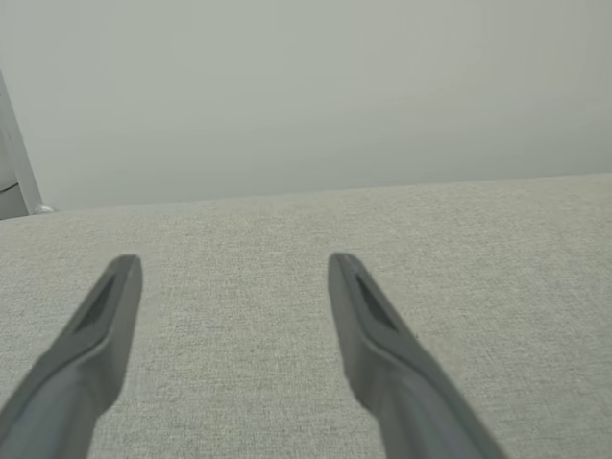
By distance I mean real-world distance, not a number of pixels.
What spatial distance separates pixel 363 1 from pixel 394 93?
0.12 m

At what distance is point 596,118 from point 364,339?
744 mm

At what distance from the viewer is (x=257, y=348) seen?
27.5 centimetres

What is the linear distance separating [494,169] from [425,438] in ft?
2.35

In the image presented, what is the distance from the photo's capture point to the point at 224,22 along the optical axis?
58.6cm

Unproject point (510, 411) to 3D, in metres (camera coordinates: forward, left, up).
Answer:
(0.247, -0.099, -0.089)

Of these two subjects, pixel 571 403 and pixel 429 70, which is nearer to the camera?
pixel 571 403

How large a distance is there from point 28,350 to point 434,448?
280 mm

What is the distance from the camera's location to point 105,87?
61.3cm

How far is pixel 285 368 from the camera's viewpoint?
0.26 m

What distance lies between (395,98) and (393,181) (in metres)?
0.12

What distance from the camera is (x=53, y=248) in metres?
0.37

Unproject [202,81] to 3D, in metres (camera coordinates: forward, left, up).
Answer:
(0.622, 0.139, 0.202)

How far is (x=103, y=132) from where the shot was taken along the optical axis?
2.124 feet

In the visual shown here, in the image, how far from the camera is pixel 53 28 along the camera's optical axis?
0.56m

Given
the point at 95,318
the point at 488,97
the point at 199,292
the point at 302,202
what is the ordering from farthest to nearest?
the point at 488,97 > the point at 302,202 > the point at 199,292 > the point at 95,318

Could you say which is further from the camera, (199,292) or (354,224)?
(354,224)

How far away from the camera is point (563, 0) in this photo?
2.028ft

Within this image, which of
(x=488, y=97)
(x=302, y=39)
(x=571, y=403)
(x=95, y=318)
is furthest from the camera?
(x=488, y=97)

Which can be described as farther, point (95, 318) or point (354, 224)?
point (354, 224)

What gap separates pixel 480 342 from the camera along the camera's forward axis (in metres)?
0.28

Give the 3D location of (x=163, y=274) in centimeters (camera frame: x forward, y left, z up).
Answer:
(33.5, 10.4, -3.3)

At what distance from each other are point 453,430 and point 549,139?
2.405 ft
